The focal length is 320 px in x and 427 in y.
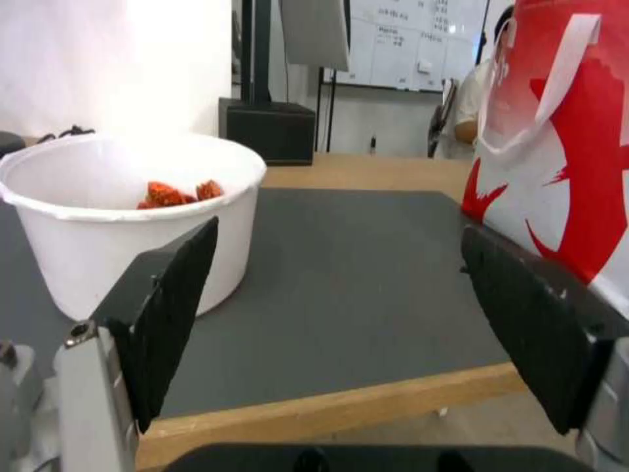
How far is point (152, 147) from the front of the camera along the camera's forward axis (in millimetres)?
415

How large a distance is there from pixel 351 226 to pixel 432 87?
3.135 meters

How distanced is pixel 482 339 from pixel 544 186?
0.710 ft

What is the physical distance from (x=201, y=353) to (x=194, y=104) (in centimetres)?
63.5

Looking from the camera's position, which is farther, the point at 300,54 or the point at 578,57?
the point at 300,54

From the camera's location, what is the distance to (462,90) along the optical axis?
84.47 inches

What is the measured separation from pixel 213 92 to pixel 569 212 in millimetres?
728

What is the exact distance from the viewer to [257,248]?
40.3 cm

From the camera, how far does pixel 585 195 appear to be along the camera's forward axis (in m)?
0.374

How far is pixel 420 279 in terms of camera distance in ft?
1.275

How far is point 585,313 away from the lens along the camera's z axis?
0.079 m

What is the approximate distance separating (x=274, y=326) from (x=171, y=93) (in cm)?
63.8

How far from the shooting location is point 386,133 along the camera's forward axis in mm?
3418

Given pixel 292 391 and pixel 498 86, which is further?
pixel 498 86

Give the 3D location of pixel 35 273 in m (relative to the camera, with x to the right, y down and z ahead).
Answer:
(-0.282, 0.028, 0.312)

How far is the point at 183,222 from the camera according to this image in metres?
0.250

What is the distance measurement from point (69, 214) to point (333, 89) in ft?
6.844

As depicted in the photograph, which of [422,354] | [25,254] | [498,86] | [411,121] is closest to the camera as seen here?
[422,354]

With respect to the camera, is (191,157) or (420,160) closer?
(191,157)

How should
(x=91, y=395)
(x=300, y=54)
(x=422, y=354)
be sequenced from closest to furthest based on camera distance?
1. (x=91, y=395)
2. (x=422, y=354)
3. (x=300, y=54)

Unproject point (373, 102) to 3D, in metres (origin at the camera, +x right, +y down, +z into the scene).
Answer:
(0.600, -1.040, 3.272)

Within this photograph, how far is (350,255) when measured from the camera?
16.44 inches

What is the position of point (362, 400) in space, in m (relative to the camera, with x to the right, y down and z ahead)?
(0.037, 0.099, 0.252)
